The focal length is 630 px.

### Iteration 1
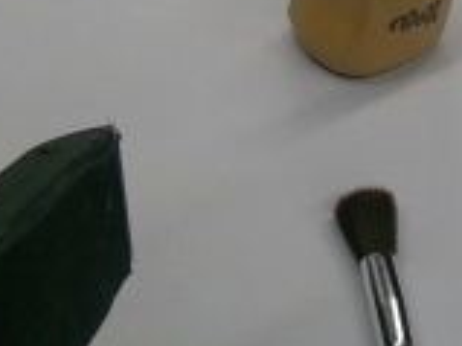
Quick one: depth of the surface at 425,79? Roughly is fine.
31 cm
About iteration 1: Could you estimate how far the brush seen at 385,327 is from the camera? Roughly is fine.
22 cm

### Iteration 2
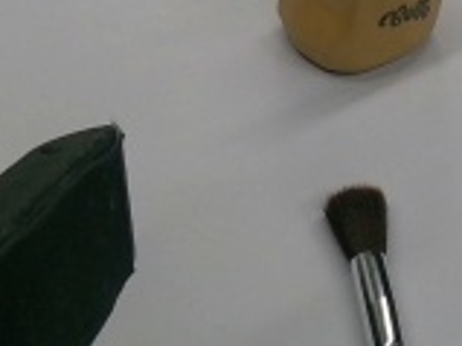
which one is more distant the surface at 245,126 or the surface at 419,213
the surface at 245,126

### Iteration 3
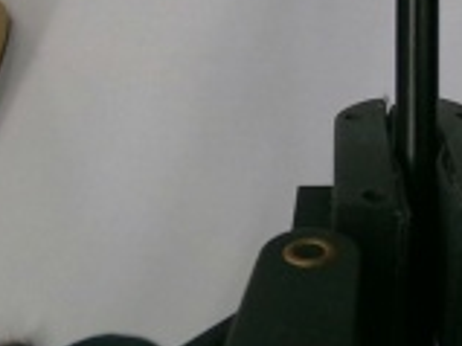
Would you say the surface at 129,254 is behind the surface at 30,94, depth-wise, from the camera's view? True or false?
false
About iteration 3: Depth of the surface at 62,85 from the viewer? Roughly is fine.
24 cm
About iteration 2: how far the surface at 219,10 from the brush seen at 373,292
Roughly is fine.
20 cm

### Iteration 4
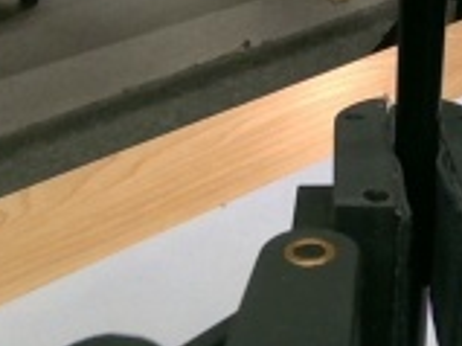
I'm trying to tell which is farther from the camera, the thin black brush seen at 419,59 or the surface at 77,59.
the surface at 77,59
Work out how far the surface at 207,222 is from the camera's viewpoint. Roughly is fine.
35 cm
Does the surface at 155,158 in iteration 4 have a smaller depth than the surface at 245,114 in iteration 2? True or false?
false
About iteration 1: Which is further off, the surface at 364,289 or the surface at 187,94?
the surface at 187,94
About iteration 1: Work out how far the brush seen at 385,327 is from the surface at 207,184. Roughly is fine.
10 cm
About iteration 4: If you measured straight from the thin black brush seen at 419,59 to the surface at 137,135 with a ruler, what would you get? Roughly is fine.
135 cm
